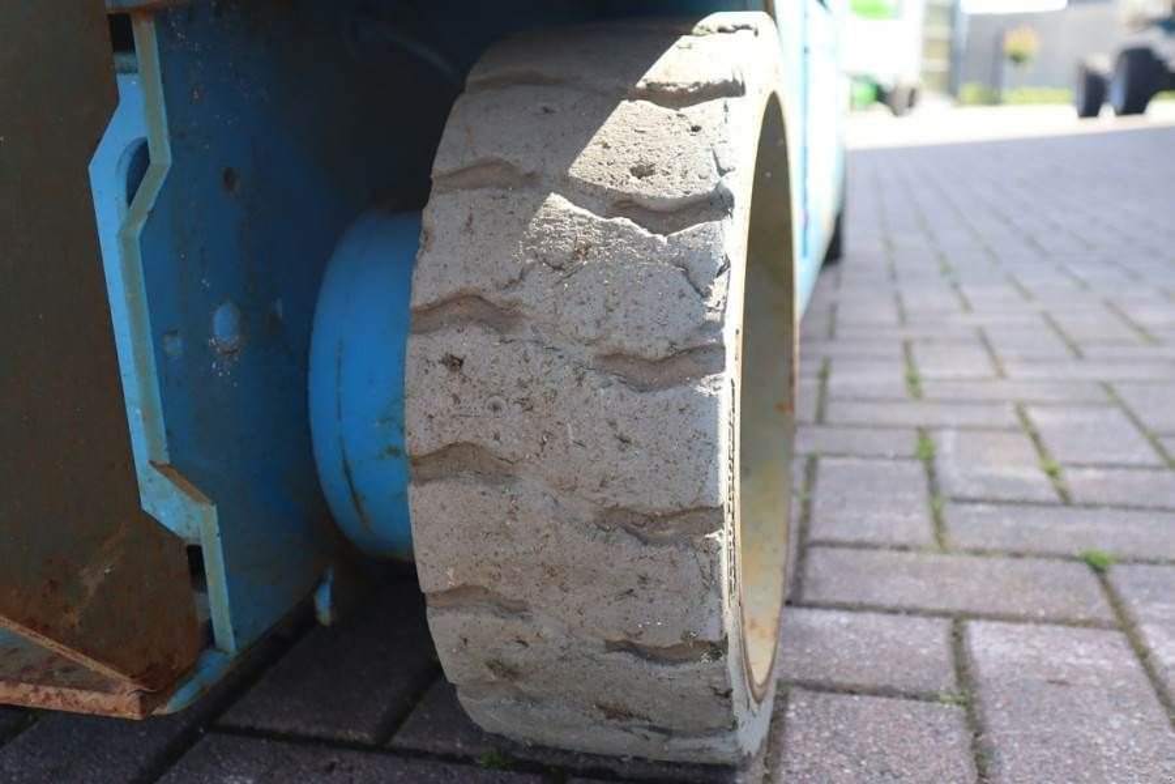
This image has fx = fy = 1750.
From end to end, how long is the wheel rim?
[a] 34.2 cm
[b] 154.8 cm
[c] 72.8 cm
[a]
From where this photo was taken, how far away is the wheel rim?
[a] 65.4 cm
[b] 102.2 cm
[b]
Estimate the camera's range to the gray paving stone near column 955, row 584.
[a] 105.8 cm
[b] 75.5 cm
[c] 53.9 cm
[a]
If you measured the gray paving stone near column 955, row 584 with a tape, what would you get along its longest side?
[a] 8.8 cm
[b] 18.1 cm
[b]
